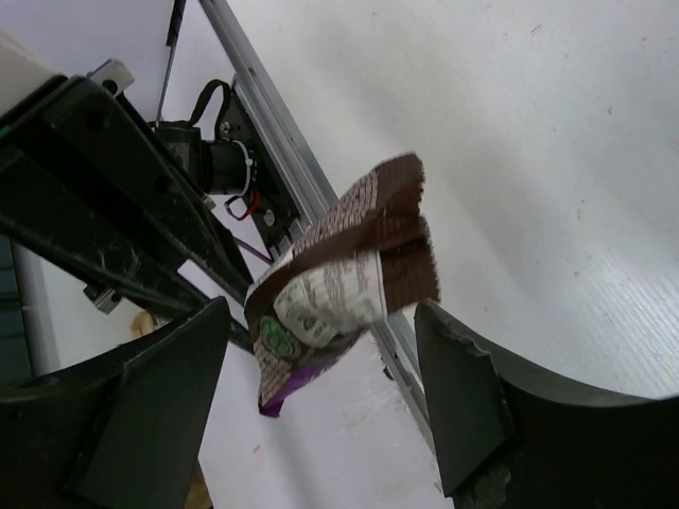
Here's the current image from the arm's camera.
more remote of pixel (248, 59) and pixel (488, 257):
Pixel (248, 59)
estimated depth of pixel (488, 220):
277 millimeters
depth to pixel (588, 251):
232 millimeters
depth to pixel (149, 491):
85 millimeters
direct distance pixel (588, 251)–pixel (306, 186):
278 millimeters
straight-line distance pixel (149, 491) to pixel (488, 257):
245 millimeters
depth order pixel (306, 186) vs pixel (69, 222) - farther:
Pixel (306, 186)
